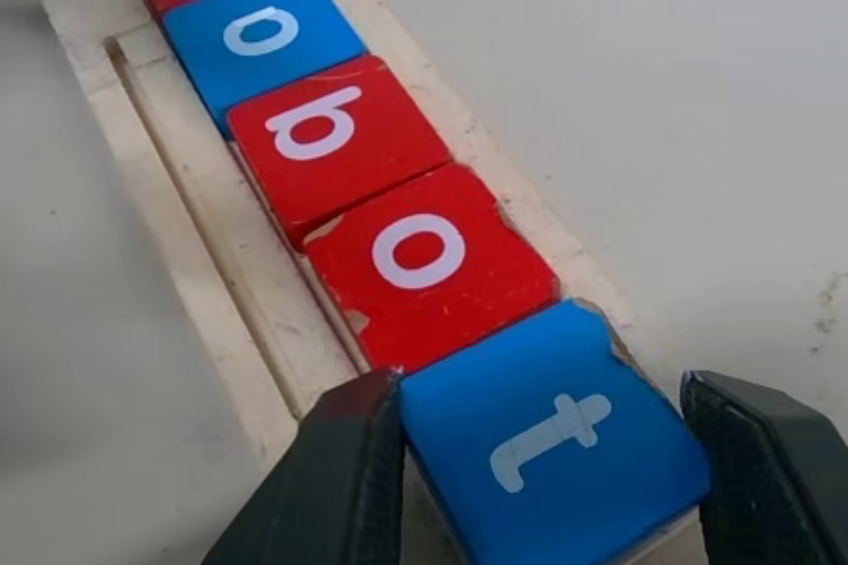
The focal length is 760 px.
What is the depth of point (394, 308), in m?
0.112
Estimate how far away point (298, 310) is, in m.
0.122
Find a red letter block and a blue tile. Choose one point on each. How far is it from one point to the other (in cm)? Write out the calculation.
Red letter block: pixel (424, 268), depth ~ 11.6 cm
Blue tile: pixel (554, 455), depth ~ 8.9 cm
Difference in the image plane ~ 2.9 cm
Depth difference = 11.6 - 8.9 = 2.7 cm
Distance = sqrt(difference in the image plane**2 + depth difference**2) = sqrt(2.9**2 + 2.7**2) = 4.0 cm
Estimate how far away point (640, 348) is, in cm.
11.8
